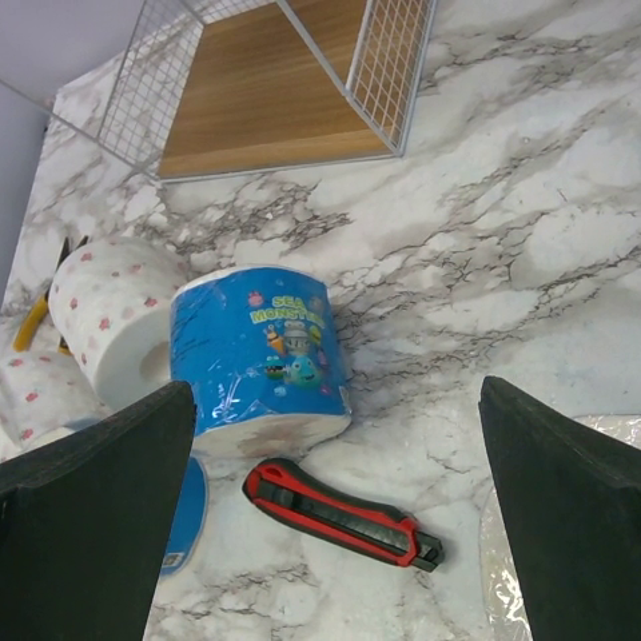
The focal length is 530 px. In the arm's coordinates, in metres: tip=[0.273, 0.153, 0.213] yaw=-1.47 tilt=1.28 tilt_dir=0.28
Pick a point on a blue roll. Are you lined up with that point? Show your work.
Blue roll: pixel (255, 350)
Where the gripper would land if it went straight down: (521, 457)
Gap right in the image ~ -0.121 m
Gap up in the image ~ 0.060 m
Image right, in the arm's axes = (cos(yaw), sin(yaw)) = (cos(-1.47), sin(-1.47)) = (0.101, -0.995)
Image up, in the arm's axes = (-sin(yaw), cos(yaw)) = (0.995, 0.101)
Move = gap right * image right + gap up * image up = -0.121 * (0.101, -0.995) + 0.060 * (0.995, 0.101) = (0.047, 0.126) m
Goal = tip + move = (0.273, 0.153) + (0.047, 0.126) = (0.320, 0.279) m
Length of the move = sqrt(0.047**2 + 0.126**2) = 0.134 m
Lined up (within 0.02 m)? 0.134 >= 0.02, so no
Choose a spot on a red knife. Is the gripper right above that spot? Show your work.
Red knife: pixel (369, 528)
Where the gripper would land if it went straight down: (521, 457)
Gap right in the image ~ -0.097 m
Gap up in the image ~ -0.037 m
Image right, in the arm's axes = (cos(yaw), sin(yaw)) = (cos(-1.47), sin(-1.47)) = (0.101, -0.995)
Image up, in the arm's axes = (-sin(yaw), cos(yaw)) = (0.995, 0.101)
Move = gap right * image right + gap up * image up = -0.097 * (0.101, -0.995) + (-0.037) * (0.995, 0.101) = (-0.047, 0.093) m
Goal = tip + move = (0.273, 0.153) + (-0.047, 0.093) = (0.226, 0.246) m
Length of the move = sqrt((-0.047)**2 + 0.093**2) = 0.104 m
Lined up (within 0.02 m)? 0.104 >= 0.02, so no
